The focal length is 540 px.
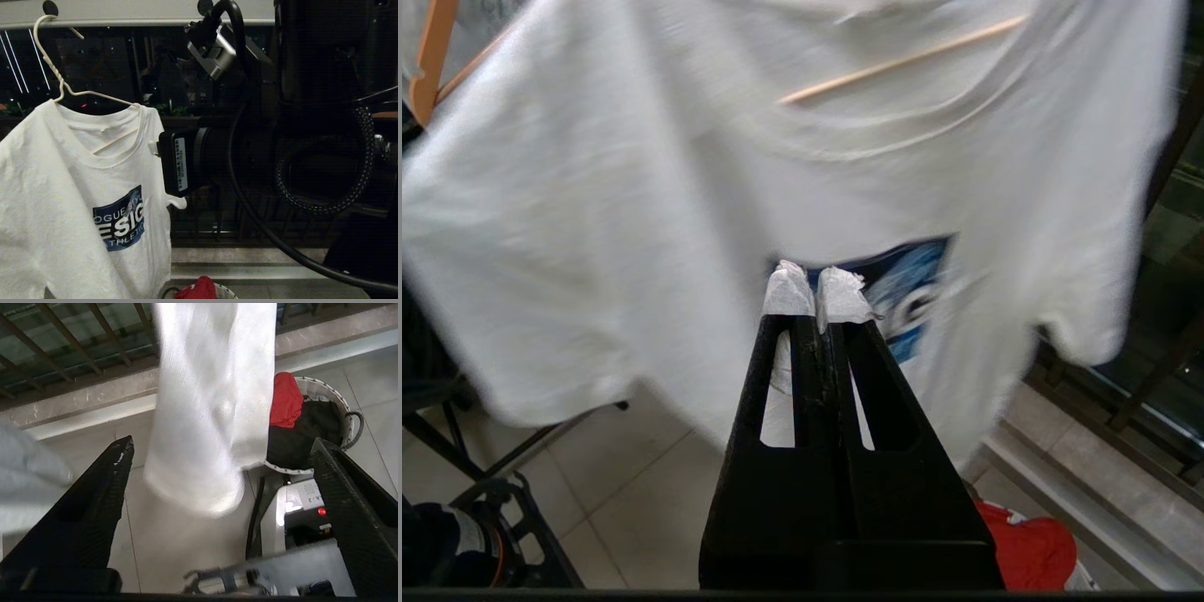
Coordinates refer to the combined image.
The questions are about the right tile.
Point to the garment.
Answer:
[647, 209]

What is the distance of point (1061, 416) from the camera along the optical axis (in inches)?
41.62

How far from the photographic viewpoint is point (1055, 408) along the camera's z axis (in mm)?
1065

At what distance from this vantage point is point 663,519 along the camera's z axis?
4.236 feet

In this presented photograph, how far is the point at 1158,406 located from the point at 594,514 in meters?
1.24

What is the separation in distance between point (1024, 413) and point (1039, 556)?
312 mm

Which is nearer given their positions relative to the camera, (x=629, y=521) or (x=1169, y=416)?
(x=1169, y=416)

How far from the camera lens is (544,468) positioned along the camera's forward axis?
4.610 feet

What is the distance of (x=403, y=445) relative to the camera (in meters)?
1.51

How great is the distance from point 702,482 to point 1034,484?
2.498 feet

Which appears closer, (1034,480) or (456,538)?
(456,538)

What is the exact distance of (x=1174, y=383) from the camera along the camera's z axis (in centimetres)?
86.8

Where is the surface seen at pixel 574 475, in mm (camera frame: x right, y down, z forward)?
(-610, 460, 1387)

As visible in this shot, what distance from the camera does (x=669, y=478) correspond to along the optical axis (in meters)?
1.35

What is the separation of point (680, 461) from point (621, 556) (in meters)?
0.26

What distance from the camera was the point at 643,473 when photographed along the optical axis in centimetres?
137.0

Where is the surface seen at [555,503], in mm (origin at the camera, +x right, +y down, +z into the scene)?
(-641, 521, 1344)

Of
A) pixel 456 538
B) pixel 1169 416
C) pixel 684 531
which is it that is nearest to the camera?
pixel 456 538
